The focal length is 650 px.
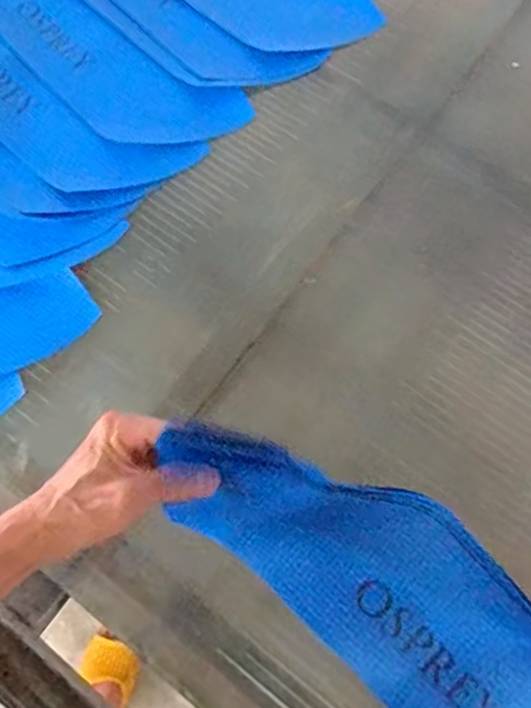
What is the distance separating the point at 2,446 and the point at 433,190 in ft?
1.48

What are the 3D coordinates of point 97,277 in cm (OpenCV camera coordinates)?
(-15.1, -6.9, 58.0)

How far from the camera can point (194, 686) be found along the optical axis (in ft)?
1.62

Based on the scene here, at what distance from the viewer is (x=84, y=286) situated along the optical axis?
0.57m

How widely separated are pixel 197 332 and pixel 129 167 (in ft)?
0.60

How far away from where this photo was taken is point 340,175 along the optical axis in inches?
24.39

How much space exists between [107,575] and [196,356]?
0.603 ft

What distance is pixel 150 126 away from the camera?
2.072ft

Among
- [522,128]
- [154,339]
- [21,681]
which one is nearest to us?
[21,681]

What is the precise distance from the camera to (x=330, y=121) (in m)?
0.64

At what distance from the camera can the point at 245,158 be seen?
2.029ft

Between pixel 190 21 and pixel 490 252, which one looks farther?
pixel 190 21

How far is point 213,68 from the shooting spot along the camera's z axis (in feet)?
2.15

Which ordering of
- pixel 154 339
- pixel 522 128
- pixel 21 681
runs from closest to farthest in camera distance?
pixel 21 681 → pixel 154 339 → pixel 522 128

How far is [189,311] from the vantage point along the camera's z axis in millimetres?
578

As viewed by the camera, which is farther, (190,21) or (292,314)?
(190,21)

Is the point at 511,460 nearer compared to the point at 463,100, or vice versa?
the point at 511,460

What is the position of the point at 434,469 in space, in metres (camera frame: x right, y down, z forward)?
(0.136, 0.091, 0.529)

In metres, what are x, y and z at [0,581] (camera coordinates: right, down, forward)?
(-0.155, 0.132, 0.399)

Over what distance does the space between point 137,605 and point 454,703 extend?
0.777 feet

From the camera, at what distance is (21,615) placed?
538 millimetres

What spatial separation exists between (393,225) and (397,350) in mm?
128

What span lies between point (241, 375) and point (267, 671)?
0.22 metres
